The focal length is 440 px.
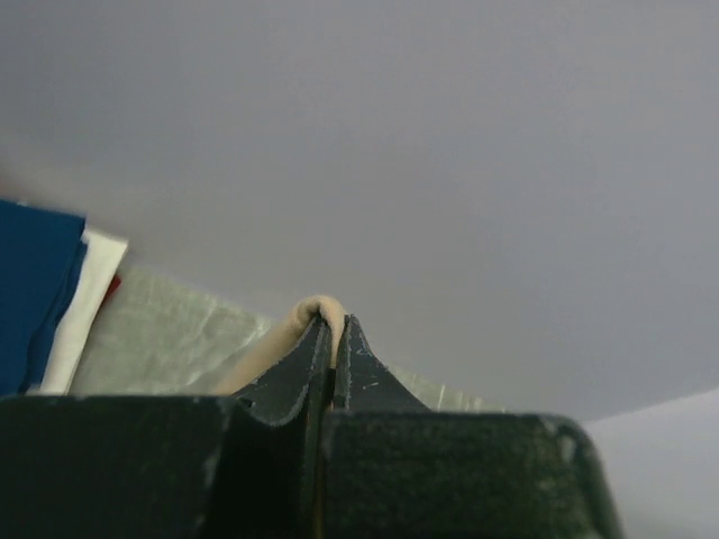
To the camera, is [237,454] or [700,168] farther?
[700,168]

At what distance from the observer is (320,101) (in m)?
0.38

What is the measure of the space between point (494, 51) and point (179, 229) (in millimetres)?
385

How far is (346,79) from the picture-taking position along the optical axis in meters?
0.36

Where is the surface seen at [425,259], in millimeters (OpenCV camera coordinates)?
(82, -15, 537)

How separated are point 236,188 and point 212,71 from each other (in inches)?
5.01

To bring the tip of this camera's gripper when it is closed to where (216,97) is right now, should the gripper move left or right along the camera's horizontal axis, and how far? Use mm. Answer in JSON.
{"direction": "left", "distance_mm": 118}

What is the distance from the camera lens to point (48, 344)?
397 mm

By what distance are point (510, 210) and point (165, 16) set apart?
36.1 centimetres

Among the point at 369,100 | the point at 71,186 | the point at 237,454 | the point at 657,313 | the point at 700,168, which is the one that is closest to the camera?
the point at 237,454

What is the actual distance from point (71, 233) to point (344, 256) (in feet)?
0.95

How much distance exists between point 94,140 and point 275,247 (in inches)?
8.49

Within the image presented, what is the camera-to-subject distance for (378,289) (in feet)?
1.93

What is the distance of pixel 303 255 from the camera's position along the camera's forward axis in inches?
21.40

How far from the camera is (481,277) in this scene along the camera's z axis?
55.8 cm

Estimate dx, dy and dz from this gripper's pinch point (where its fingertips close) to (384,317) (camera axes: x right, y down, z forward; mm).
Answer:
(45, 47, 491)

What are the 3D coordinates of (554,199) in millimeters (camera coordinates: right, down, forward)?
(202, -75, 450)

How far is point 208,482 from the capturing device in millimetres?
33

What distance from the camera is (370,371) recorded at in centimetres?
9.5

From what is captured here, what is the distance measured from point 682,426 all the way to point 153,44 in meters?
0.97

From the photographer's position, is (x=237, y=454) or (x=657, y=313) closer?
(x=237, y=454)

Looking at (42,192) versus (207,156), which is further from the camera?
(42,192)

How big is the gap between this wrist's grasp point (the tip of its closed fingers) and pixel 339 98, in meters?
0.28

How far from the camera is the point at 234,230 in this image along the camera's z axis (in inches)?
20.31

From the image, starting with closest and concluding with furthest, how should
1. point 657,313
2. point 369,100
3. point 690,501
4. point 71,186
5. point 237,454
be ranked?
point 237,454 < point 369,100 < point 71,186 < point 657,313 < point 690,501

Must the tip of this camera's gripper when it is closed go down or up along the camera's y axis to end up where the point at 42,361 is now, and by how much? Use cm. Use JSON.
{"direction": "down", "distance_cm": 6.1}

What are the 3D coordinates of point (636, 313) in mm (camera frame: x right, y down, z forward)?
(384, 57, 600)
